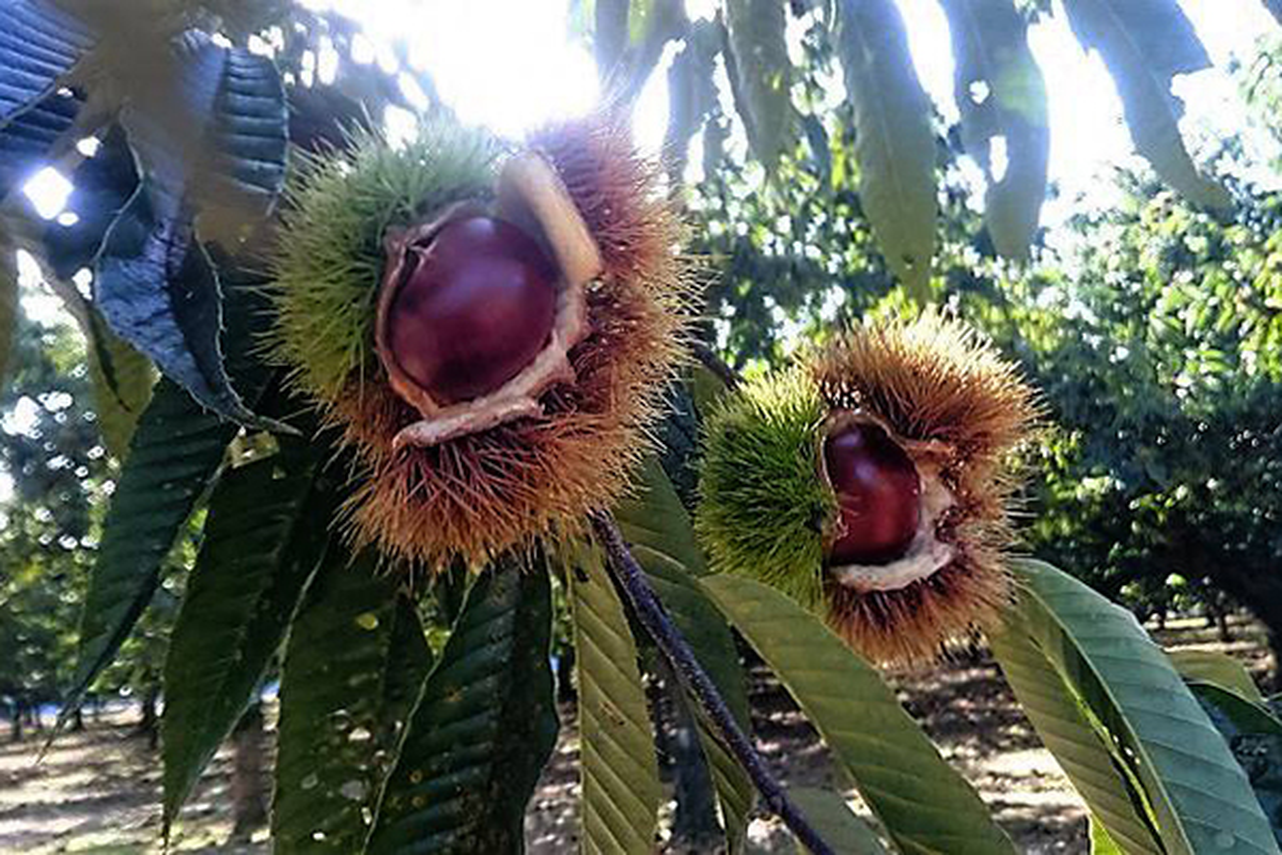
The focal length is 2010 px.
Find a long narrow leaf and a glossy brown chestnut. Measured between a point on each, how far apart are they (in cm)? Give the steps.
Long narrow leaf: pixel (161, 496), depth ≈ 38.6 cm
Glossy brown chestnut: pixel (471, 308), depth ≈ 38.4 cm
Gap across the image ≈ 7.0 cm
Depth gap = 38.6 − 38.4 = 0.2 cm
Distance = √(gap across the image² + depth gap²) = √(7.0² + 0.2²) = 7.0 cm
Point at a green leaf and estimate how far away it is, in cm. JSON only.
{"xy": [236, 608], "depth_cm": 40.4}
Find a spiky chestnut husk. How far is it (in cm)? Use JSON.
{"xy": [507, 452], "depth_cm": 39.3}
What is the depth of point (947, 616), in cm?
49.0
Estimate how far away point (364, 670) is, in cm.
43.5
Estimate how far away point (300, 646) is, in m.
0.429
